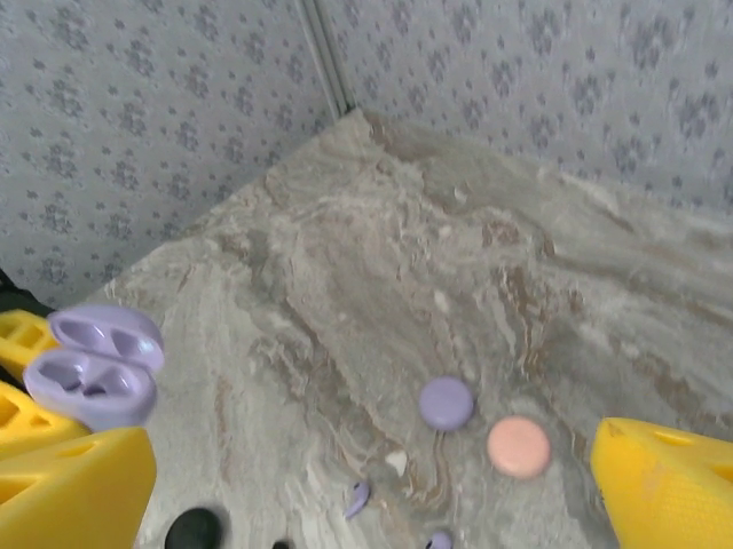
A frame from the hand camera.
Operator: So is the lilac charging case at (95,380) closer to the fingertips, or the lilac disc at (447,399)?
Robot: The lilac charging case
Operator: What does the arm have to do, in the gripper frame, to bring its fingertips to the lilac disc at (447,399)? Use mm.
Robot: Right: 71 mm, down: 200 mm, forward: 245 mm
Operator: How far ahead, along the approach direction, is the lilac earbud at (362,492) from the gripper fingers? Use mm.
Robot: Around 196 mm
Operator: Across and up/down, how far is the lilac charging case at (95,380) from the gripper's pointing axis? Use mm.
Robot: Left: 107 mm, down: 39 mm
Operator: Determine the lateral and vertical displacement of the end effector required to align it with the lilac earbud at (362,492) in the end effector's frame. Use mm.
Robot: Left: 5 mm, down: 259 mm
